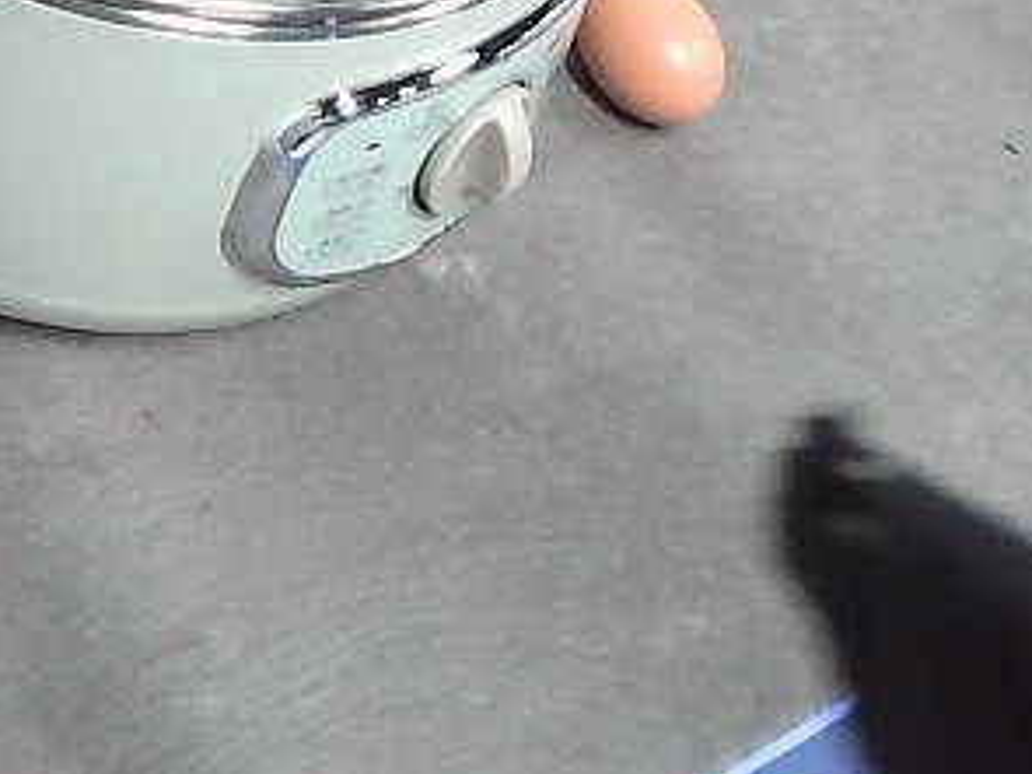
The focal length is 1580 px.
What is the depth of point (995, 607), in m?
0.10
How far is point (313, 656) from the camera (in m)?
0.39
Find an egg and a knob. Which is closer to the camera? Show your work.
Egg: at (652, 47), depth ~ 52.1 cm
Knob: at (481, 162), depth ~ 39.3 cm
Compare the depths: 39.3 < 52.1
Closer to the camera: knob
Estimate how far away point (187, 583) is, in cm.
39.6
